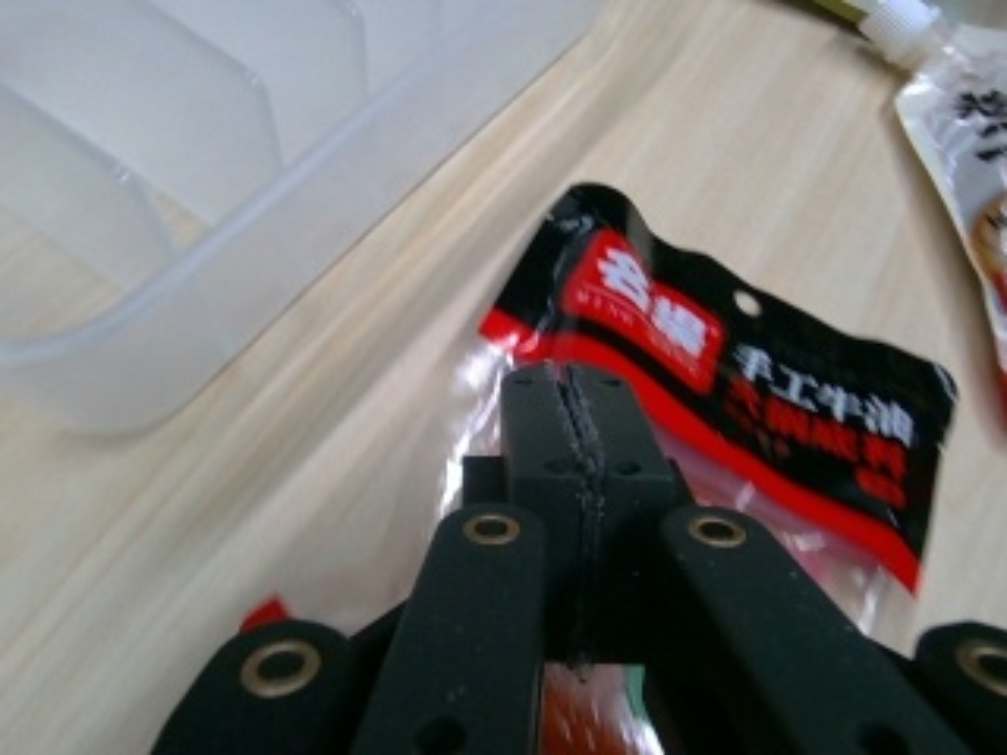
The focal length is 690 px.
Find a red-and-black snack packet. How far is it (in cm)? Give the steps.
Location: (807, 404)
Opposite edges: (530, 248), (933, 482)
Apparent size = √((933 - 530)² + (482 - 248)²) = 466 px
Physical size ≈ 11.2 cm
Depth = focal length × physical size / apparent size = 690 × 11.2 / 466 = 16.6 cm
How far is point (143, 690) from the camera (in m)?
0.13
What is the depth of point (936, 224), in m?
0.21
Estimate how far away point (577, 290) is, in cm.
16.3
